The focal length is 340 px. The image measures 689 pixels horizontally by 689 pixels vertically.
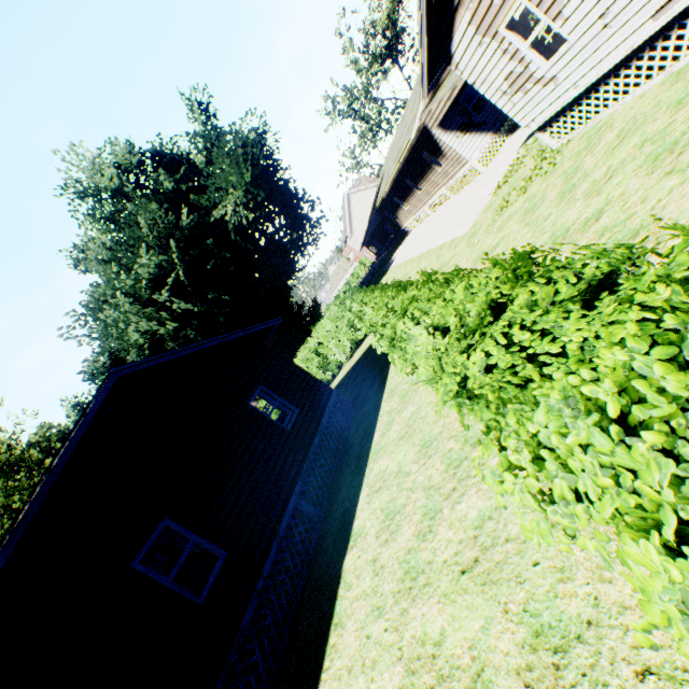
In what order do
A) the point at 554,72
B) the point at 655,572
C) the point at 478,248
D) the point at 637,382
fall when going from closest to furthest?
the point at 655,572
the point at 637,382
the point at 554,72
the point at 478,248

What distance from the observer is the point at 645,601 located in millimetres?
1038

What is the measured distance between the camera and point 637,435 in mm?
1225

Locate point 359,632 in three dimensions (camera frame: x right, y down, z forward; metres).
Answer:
(0.23, 4.48, 5.36)

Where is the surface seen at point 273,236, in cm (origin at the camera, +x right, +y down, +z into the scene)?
(-655, -1005, 3200)

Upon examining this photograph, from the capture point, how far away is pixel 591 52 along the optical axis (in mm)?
7793

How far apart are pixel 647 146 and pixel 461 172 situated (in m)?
15.6

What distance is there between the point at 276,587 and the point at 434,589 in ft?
22.7

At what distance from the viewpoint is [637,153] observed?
21.5 feet

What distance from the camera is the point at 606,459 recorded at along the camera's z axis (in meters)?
1.15

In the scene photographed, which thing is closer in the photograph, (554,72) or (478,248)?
(554,72)

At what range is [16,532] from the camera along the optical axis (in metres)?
5.71

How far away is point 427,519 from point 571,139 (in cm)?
1147

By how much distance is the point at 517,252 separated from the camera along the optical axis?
116 inches

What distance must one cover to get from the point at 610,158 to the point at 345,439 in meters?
10.5

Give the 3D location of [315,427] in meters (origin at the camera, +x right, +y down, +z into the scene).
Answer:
(-0.98, 2.86, 11.79)

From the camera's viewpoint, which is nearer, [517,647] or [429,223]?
[517,647]

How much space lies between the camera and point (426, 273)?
5.32m

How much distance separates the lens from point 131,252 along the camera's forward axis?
32375 millimetres

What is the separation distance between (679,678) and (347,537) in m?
6.14

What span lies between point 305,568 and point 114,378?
6.62 meters

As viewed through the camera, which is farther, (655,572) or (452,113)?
(452,113)

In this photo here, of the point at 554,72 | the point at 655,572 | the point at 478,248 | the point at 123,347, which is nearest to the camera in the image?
the point at 655,572
